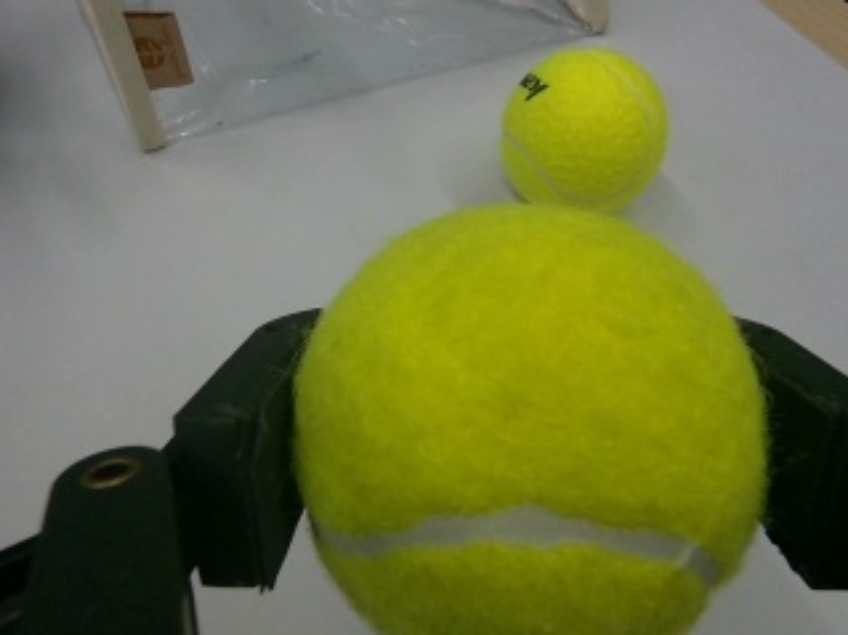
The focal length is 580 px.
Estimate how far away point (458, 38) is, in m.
0.312
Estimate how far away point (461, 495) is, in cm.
6.1
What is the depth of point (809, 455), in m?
0.073
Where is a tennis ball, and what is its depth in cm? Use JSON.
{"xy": [530, 442], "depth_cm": 6.1}
